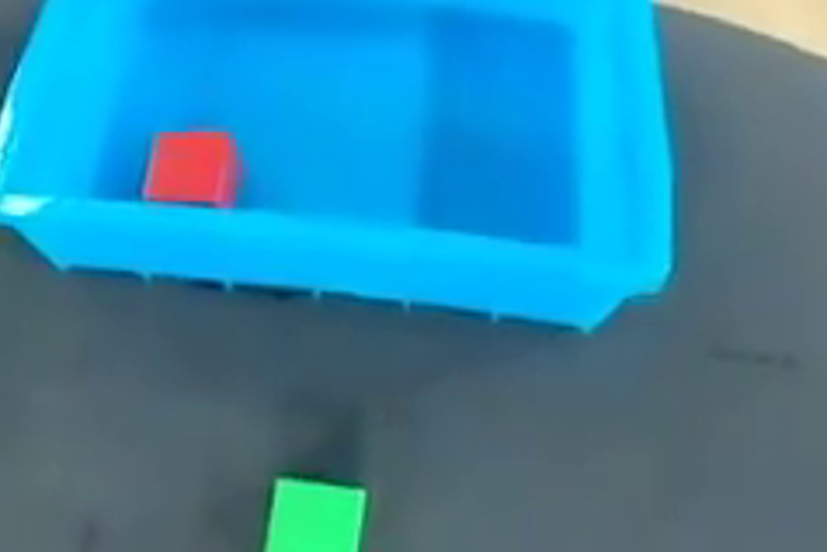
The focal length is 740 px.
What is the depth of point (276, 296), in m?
0.285
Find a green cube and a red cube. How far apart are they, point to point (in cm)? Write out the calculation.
Green cube: pixel (314, 529), depth ≈ 23.8 cm
Red cube: pixel (196, 171), depth ≈ 26.3 cm
Difference in the image plane ≈ 13.4 cm
Depth difference = 26.3 - 23.8 = 2.5 cm
Distance = √(difference in the image plane² + depth difference²) = √(13.4² + 2.5²) = 13.6 cm
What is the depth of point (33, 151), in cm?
24.3
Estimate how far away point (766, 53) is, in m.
0.302
